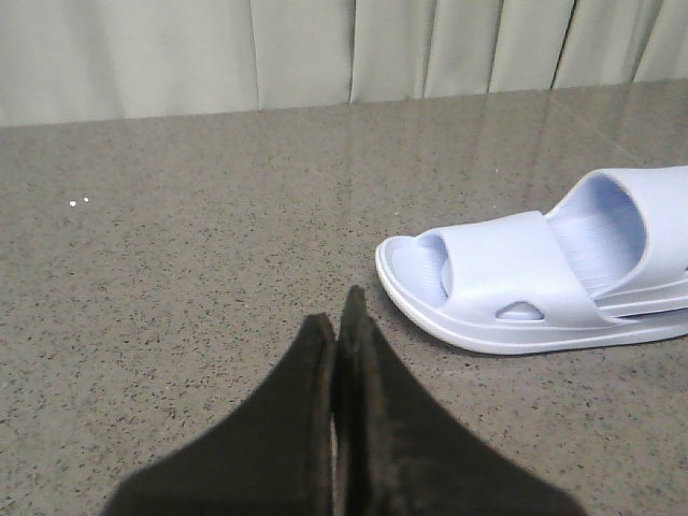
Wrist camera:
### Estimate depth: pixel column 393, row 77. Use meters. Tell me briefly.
Along the camera's viewing axis, pixel column 393, row 77 is 0.670 m out.

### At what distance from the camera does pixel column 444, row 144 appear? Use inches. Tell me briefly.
The distance from the camera to pixel column 444, row 144 is 23.6 in.

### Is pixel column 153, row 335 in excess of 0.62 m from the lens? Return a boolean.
false

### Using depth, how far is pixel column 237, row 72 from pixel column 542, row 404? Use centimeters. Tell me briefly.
A string stretched from pixel column 237, row 72 to pixel column 542, row 404 would measure 48.8 cm.

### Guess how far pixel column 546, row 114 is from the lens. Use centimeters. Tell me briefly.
The camera is separated from pixel column 546, row 114 by 66.8 cm.

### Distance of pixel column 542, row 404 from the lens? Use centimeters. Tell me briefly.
From where the picture was taken, pixel column 542, row 404 is about 31.9 cm away.

